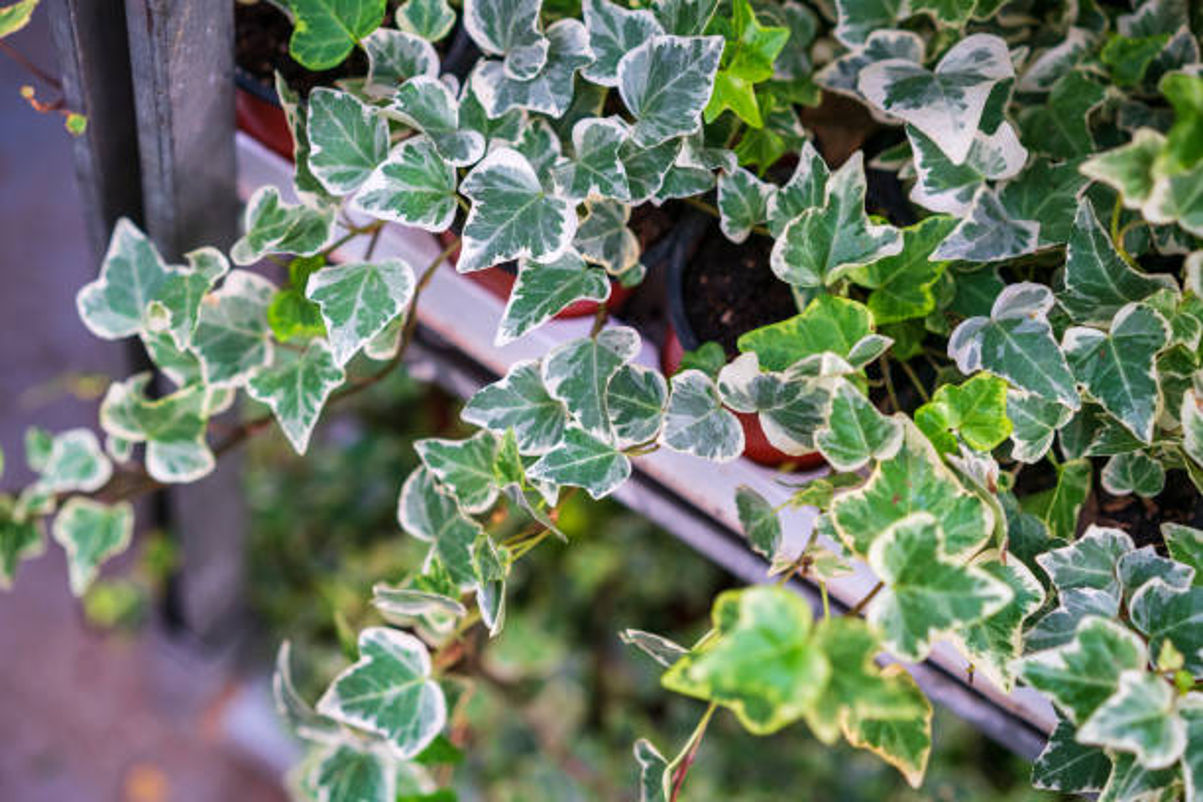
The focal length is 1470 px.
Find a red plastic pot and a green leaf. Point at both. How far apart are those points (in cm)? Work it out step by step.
Red plastic pot: at (508, 282), depth: about 63.6 cm
Green leaf: at (755, 659), depth: about 45.7 cm
Gap in the image plane: about 15.8 cm
Depth gap = 63.6 - 45.7 = 17.9 cm
Total distance = sqrt(gap in the image plane^2 + depth gap^2) = sqrt(15.8^2 + 17.9^2) = 23.9 cm
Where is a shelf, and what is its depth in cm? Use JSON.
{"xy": [663, 470], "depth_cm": 65.9}
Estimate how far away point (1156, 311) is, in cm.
54.7
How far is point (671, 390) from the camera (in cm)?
57.2
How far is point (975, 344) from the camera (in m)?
0.570
